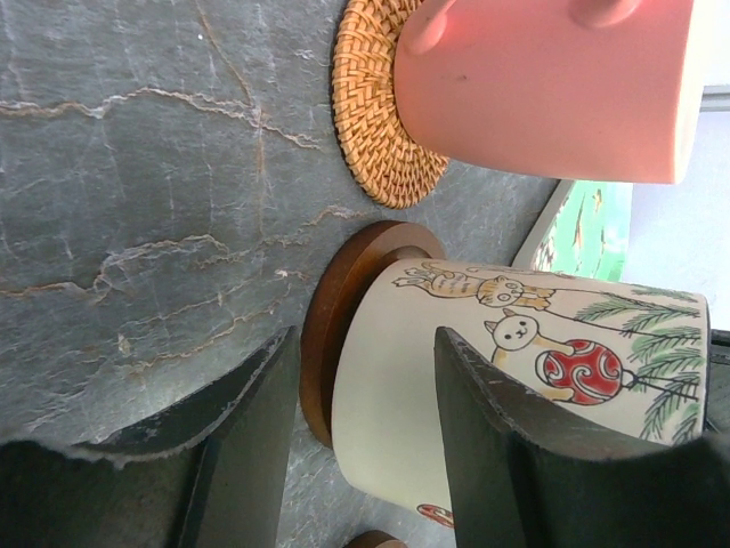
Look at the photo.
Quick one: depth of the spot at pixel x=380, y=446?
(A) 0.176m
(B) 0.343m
(A)
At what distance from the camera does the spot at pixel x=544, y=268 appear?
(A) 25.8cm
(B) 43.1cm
(B)
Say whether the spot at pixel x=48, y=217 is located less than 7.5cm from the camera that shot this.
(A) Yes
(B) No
(B)
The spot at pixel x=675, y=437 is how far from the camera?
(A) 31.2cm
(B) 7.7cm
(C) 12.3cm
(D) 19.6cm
(C)
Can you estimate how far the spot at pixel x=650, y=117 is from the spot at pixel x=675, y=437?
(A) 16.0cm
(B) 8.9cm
(B)
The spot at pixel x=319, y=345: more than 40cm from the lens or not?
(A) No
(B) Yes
(A)
